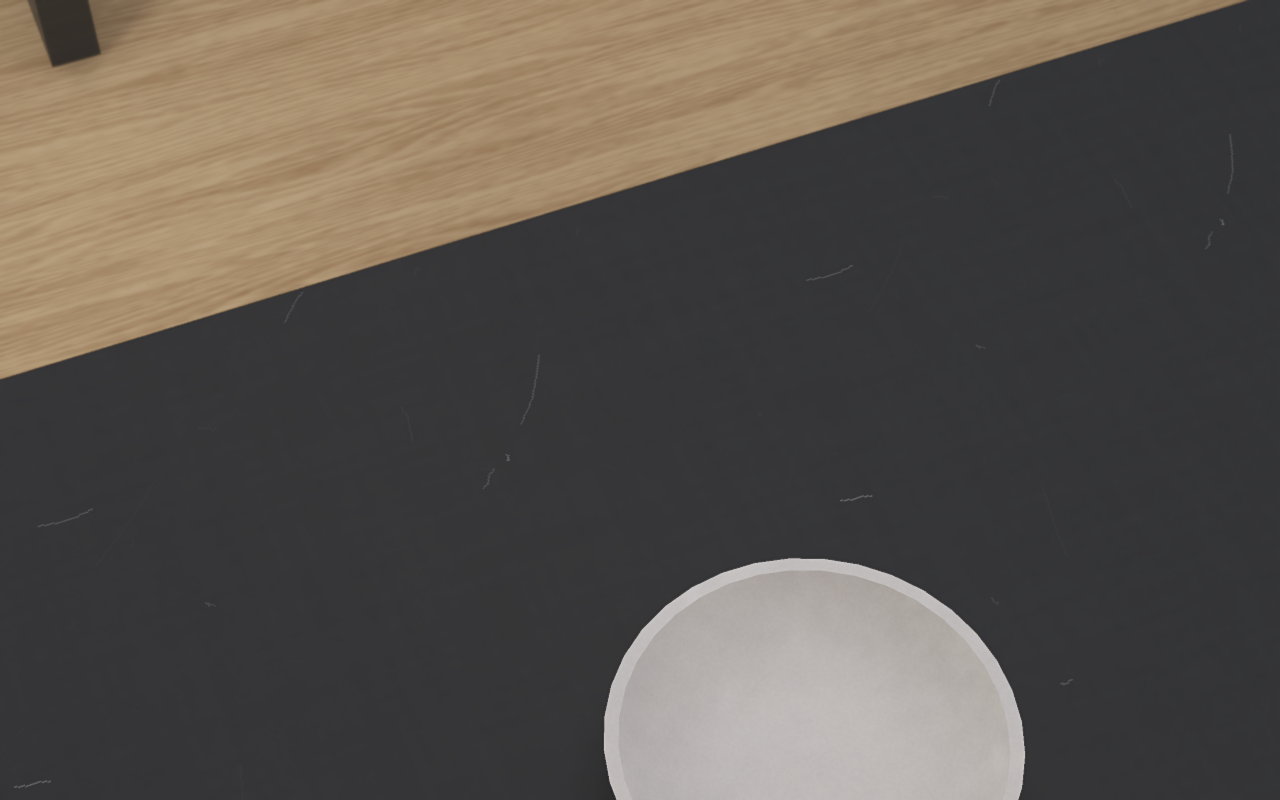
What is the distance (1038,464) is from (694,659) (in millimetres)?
102

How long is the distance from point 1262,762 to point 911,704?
77mm

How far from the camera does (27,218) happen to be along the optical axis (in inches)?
60.03

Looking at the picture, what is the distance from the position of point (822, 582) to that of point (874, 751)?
0.124 ft

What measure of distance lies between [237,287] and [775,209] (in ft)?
3.09

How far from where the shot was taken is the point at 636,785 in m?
0.48

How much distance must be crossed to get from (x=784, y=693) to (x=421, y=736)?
79 mm

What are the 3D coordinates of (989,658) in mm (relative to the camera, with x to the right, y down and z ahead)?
(74, 54, 494)

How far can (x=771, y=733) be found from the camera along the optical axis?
0.50 m

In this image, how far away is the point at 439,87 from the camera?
5.249 feet

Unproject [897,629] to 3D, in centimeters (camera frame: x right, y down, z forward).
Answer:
(5.6, 5.0, 50.7)

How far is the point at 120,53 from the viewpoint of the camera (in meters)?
1.61

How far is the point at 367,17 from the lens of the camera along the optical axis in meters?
1.64

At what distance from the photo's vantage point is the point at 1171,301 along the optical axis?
0.58 meters

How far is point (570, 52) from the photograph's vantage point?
5.320 feet

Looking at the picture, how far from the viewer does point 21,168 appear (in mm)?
1551

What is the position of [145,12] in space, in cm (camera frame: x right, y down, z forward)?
(-34.5, -27.1, 163.9)

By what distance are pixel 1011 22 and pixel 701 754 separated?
1.22m
